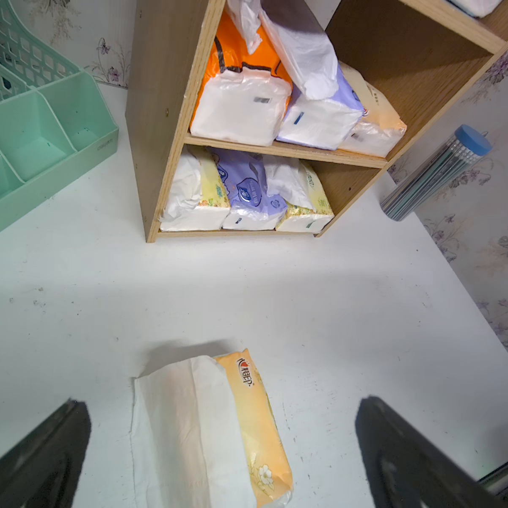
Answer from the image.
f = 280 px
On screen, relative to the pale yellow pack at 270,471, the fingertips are higher.
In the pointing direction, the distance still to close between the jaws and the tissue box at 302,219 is 14 inches.
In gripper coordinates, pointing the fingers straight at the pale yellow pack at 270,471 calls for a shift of 2 inches right and 8 inches down.
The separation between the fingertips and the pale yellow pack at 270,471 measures 9 inches.
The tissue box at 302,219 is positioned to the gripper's right.
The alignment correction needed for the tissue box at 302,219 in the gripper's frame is 5 inches right and 3 inches down.
